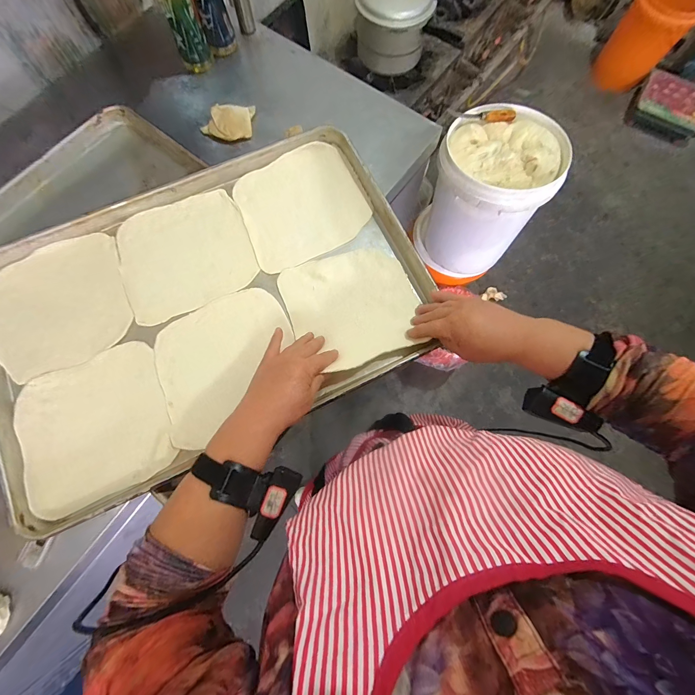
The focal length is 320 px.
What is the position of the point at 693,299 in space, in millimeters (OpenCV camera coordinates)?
(1445, -201, 1334)

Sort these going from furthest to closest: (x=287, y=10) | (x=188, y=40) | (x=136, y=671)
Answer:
(x=287, y=10) → (x=188, y=40) → (x=136, y=671)

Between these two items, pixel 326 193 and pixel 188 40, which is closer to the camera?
pixel 326 193

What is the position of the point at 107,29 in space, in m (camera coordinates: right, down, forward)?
(-0.587, -0.779, 0.782)

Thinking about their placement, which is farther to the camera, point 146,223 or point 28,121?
point 28,121

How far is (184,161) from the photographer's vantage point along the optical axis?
0.555 m

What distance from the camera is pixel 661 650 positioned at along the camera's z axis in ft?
0.476

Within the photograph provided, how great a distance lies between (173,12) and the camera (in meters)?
0.646

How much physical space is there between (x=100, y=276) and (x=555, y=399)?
2.058 ft

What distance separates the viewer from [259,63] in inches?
30.50

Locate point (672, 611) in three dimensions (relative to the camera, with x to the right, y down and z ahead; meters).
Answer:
(0.157, 0.127, 0.154)

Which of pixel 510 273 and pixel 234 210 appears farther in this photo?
pixel 510 273

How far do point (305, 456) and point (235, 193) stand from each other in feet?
3.478

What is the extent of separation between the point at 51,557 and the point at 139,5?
1236 millimetres

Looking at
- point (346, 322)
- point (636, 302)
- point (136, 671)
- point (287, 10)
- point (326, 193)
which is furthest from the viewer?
point (636, 302)

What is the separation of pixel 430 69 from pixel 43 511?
1796mm

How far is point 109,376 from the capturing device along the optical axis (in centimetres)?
44.2

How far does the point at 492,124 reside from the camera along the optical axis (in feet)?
2.738

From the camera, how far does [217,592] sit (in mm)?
298

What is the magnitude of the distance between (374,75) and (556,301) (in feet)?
4.078

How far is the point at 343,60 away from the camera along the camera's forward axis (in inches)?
49.46

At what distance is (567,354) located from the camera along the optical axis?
330mm

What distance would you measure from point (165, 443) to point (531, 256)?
62.34 inches
